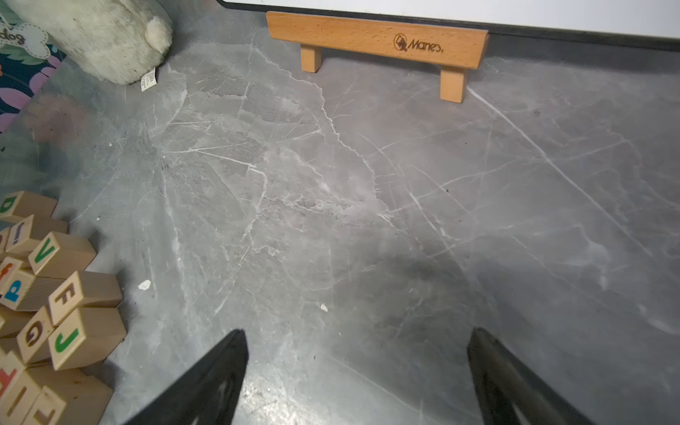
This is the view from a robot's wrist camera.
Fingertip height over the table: 71 mm
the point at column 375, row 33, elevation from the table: 55 mm
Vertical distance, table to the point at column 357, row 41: 50 mm
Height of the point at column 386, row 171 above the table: 0 mm
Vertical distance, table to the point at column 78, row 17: 82 mm
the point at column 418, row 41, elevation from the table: 54 mm
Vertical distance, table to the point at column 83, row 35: 68 mm
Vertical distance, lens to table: 175 mm
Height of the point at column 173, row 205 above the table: 0 mm
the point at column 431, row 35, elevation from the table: 57 mm
